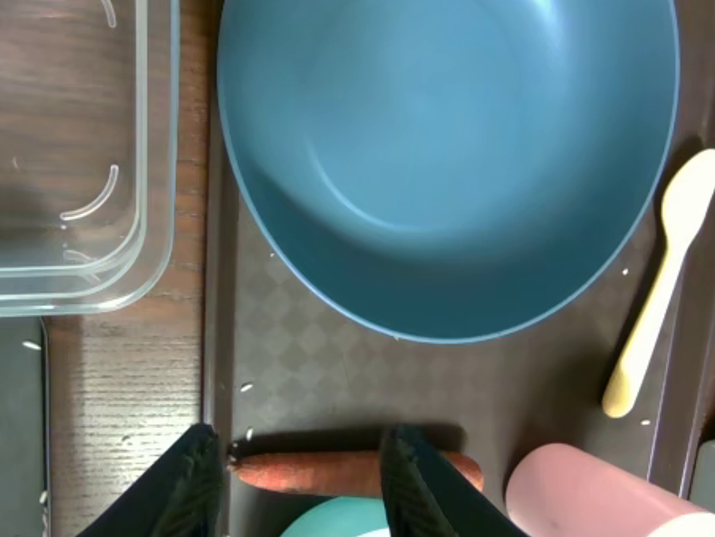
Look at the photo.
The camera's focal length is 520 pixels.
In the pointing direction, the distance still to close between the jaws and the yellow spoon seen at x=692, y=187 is 207 mm.
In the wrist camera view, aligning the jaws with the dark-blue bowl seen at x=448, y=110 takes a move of 73 mm right and 32 mm up.
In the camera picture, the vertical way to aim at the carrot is down.
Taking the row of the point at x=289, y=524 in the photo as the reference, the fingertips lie above it.
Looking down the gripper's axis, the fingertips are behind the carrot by 107 mm.
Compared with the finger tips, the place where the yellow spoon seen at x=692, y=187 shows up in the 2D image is higher.
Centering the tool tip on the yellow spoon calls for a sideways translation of 223 mm right.
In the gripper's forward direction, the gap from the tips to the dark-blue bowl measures 184 mm.
